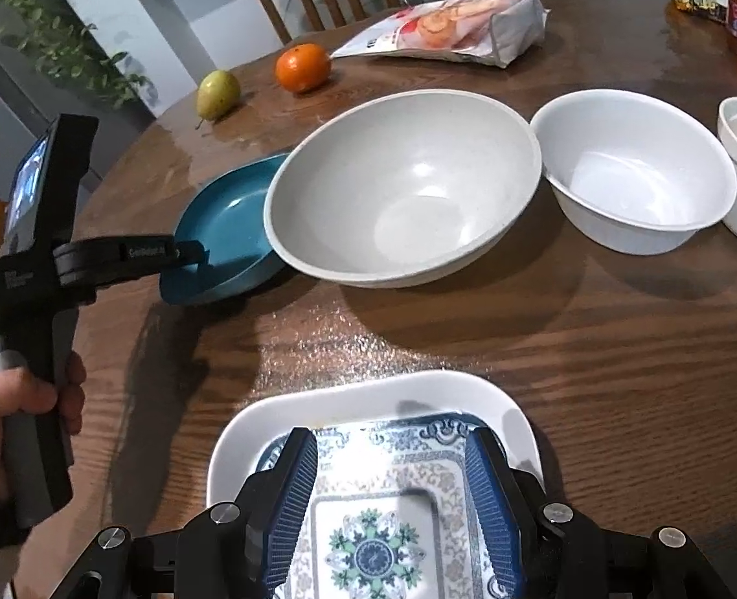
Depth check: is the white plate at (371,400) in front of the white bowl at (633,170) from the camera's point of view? Yes.
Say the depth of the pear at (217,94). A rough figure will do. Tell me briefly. That's 0.42 m.
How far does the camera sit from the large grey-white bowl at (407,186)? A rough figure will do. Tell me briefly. Its depth is about 0.25 m.
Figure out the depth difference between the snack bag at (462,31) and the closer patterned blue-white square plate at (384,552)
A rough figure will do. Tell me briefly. Around 0.15 m, I think.
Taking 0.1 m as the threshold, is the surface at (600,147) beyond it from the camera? Yes.
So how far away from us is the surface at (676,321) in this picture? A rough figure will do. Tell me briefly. It's roughly 0.16 m from the lens.
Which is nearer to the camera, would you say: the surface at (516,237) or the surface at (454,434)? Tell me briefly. Going with the surface at (454,434).
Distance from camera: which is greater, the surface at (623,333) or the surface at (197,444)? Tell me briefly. Probably the surface at (197,444).
